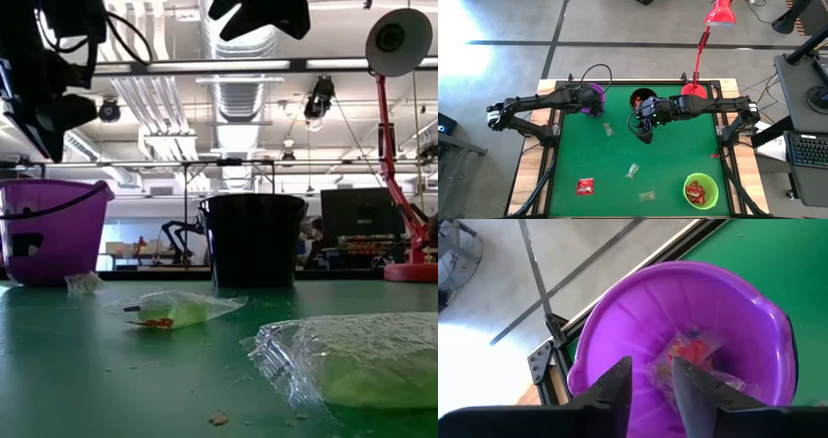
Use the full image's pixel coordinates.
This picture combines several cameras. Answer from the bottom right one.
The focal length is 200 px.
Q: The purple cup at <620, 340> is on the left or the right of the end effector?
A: left
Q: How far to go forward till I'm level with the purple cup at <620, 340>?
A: 112 mm
